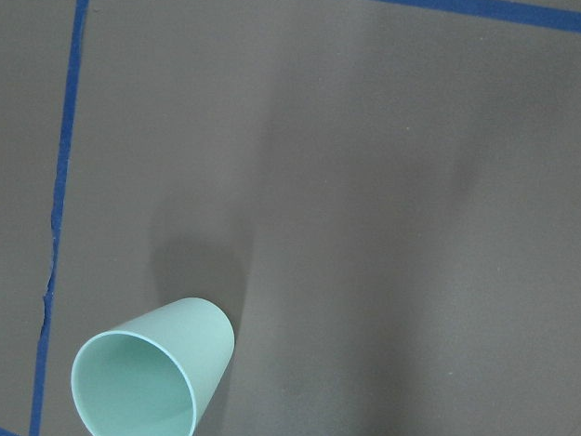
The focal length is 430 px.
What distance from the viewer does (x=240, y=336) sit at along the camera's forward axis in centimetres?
30.2

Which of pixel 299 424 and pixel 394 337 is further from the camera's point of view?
pixel 299 424

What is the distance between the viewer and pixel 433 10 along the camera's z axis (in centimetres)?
24.0

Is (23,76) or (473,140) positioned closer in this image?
(473,140)

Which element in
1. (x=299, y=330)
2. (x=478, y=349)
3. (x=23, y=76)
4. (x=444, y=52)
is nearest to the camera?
(x=444, y=52)

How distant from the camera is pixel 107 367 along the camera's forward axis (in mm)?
259

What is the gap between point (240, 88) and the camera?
0.899 ft

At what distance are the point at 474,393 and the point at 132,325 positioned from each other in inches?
8.29

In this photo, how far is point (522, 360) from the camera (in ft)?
0.850

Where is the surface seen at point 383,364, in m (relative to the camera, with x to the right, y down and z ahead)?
(0.061, 0.096, 0.280)

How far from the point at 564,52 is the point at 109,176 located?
0.294 m

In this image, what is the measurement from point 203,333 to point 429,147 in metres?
0.174

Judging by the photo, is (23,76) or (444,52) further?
(23,76)

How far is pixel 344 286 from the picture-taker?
0.278 metres

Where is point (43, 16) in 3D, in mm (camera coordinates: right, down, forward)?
(-175, -143, 300)

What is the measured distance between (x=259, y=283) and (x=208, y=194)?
0.069 meters

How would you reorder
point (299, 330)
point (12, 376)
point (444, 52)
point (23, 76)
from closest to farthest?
1. point (444, 52)
2. point (299, 330)
3. point (23, 76)
4. point (12, 376)

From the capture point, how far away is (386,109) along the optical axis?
0.255 metres

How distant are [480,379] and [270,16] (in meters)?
0.259

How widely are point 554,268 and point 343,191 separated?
0.424 ft

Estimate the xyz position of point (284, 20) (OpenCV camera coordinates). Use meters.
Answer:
(-0.003, -0.120, 0.261)

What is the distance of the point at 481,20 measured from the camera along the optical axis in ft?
0.773

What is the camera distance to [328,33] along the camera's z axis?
256mm
